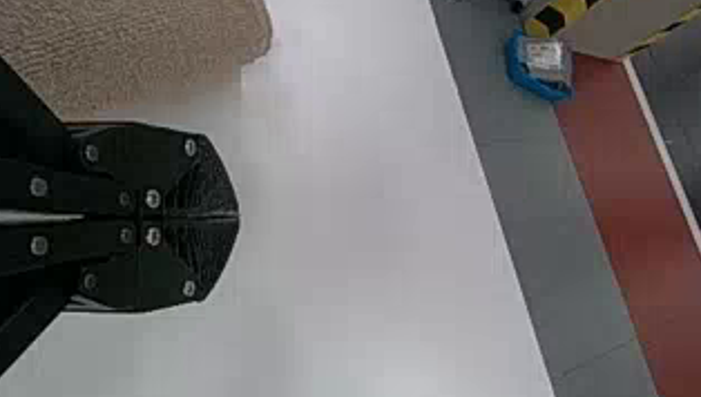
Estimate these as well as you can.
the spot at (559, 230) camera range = 67.5 inches
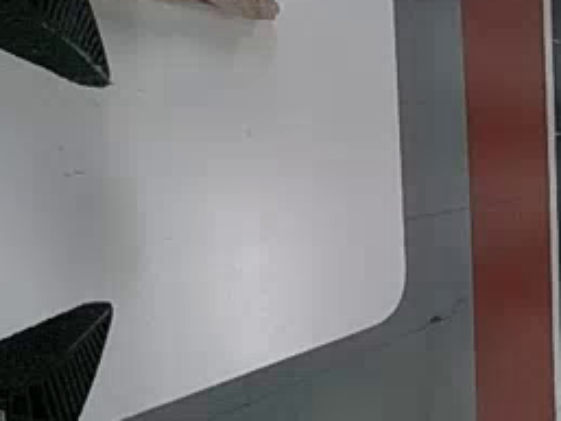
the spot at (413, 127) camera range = 68.4 inches
